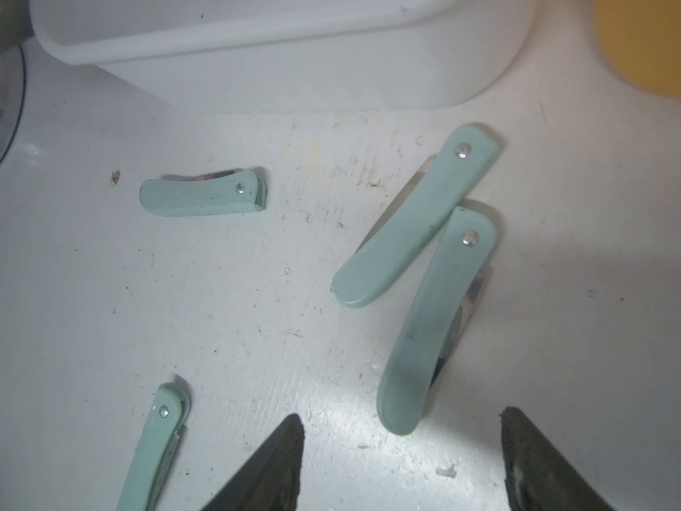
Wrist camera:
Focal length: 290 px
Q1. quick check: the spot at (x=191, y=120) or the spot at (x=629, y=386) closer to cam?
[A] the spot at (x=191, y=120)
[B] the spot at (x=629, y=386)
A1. B

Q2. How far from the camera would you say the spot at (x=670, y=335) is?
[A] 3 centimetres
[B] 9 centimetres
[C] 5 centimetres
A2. B

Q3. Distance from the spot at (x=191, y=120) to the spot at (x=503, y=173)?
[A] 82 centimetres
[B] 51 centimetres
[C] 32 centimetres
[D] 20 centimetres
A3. D

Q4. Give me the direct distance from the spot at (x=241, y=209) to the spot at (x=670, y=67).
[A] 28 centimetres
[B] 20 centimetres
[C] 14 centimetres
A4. B

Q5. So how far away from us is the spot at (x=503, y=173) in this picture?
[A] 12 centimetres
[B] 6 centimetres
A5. A

